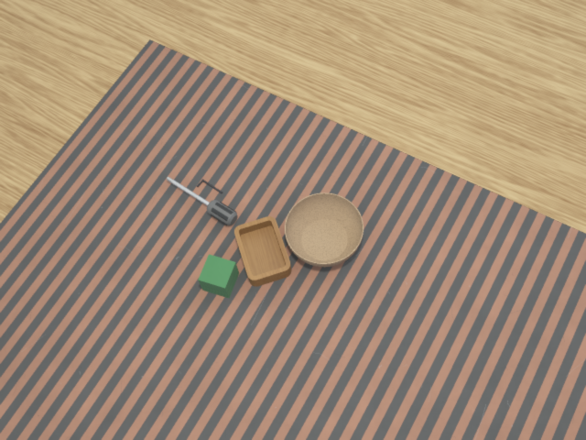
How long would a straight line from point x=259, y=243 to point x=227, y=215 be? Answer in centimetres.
6.2
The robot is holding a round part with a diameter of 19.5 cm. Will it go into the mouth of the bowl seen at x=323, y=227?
No.
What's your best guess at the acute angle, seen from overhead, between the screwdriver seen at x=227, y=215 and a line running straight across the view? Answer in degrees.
35
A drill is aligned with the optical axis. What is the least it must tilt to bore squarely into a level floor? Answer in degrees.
27
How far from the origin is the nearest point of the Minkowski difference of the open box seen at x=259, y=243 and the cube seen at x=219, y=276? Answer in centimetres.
1.0
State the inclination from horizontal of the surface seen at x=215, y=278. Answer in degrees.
0
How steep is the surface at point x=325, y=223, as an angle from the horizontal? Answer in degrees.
2
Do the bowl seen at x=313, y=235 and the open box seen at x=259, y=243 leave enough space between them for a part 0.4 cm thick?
Yes.
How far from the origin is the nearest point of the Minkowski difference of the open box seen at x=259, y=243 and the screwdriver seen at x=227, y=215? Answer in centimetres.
1.5
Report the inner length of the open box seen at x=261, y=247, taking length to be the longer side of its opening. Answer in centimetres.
7.7
